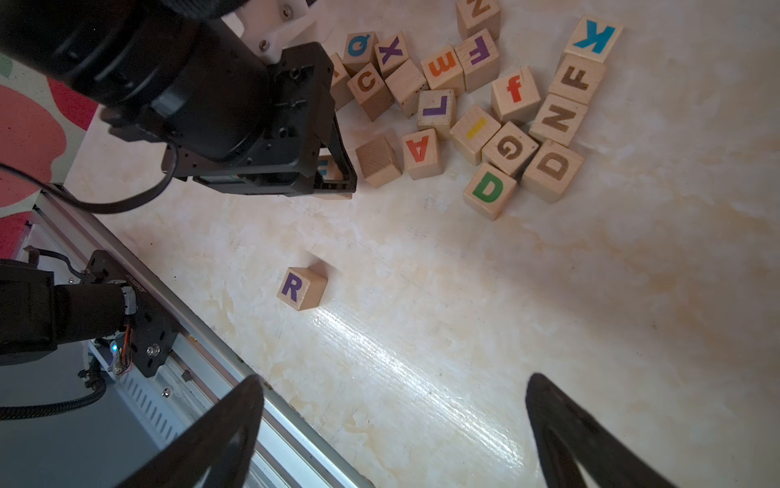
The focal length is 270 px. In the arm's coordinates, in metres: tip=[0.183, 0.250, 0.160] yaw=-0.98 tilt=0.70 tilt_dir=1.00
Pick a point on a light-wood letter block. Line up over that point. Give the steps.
Light-wood letter block: pixel (488, 192)
Spot straight below the gripper: (445, 332)
Gap right in the picture ≈ 0.040 m
Gap up in the picture ≈ 0.103 m
Picture right, in the arm's axes = (cos(yaw), sin(yaw)) = (cos(-0.98), sin(-0.98)) = (0.557, -0.830)
Picture up, in the arm's axes = (-sin(yaw), cos(yaw)) = (0.830, 0.557)
Move = gap right × picture right + gap up × picture up = 0.040 × (0.557, -0.830) + 0.103 × (0.830, 0.557) = (0.108, 0.024) m
New position = tip + move = (0.183, 0.250) + (0.108, 0.024) = (0.291, 0.274) m
Distance to move = √(0.108² + 0.024²) = 0.111 m
Lined up before moving (within 0.02 m)? 0.111 ≥ 0.02, so no
